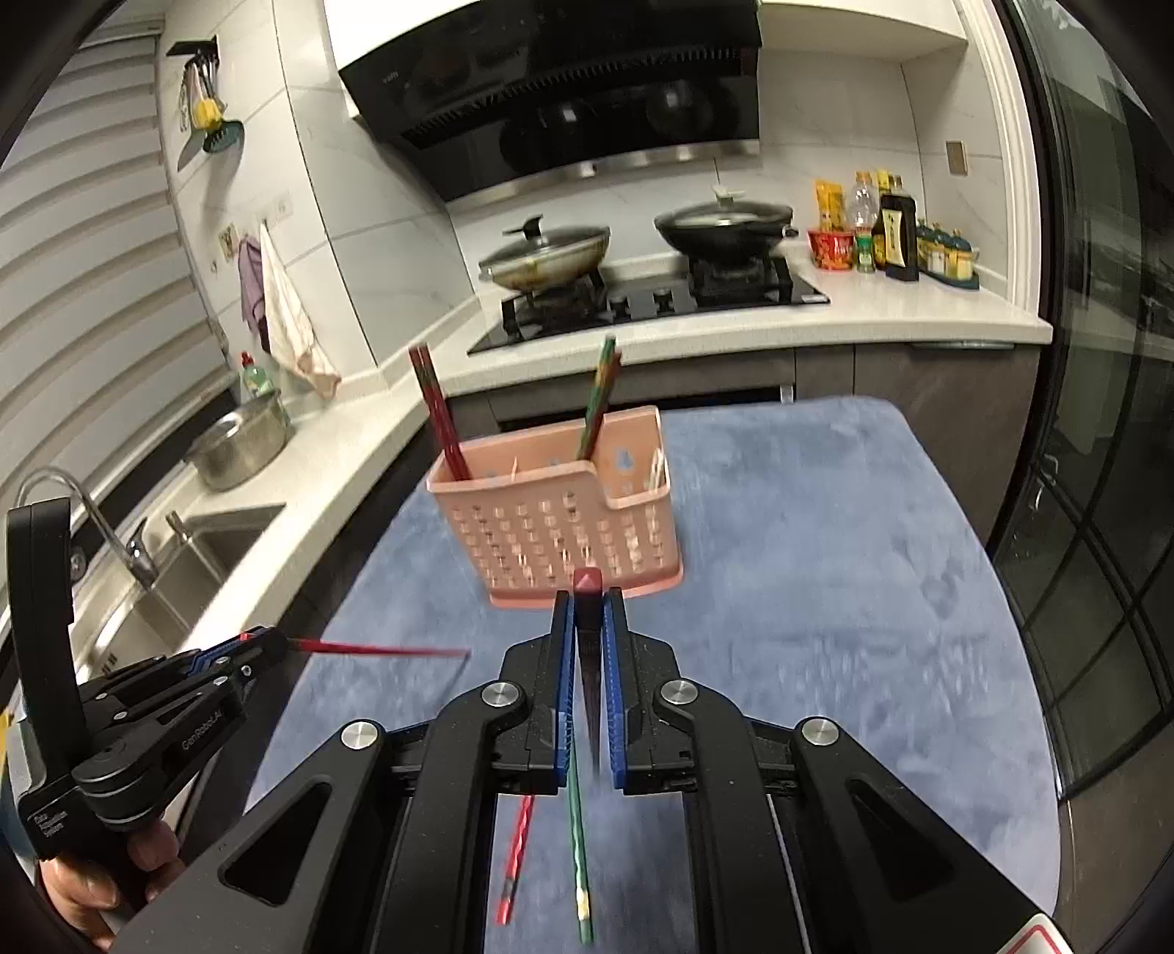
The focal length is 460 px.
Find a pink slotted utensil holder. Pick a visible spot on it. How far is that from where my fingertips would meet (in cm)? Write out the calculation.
Where the fingertips would meet: pixel (593, 619), depth ≈ 12.9 cm
Pink slotted utensil holder: pixel (536, 514), depth ≈ 34.9 cm
Forward = object depth - fingertip depth = 34.9 - 12.9 = 22.0 cm
Right of the fingertips ≈ -4.3 cm
Down from the fingertips ≈ -2.0 cm
Straight-line distance = sqrt(forward^2 + right^2 + down^2) = sqrt(22.0^2 + (-4.3)^2 + (-2.0)^2) = 22.5 cm
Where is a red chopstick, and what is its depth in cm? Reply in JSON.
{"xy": [515, 856], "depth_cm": 23.5}
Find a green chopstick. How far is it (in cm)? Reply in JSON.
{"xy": [580, 879], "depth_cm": 21.5}
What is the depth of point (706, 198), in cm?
104.8
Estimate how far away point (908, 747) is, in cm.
22.2
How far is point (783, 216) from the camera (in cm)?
77.8
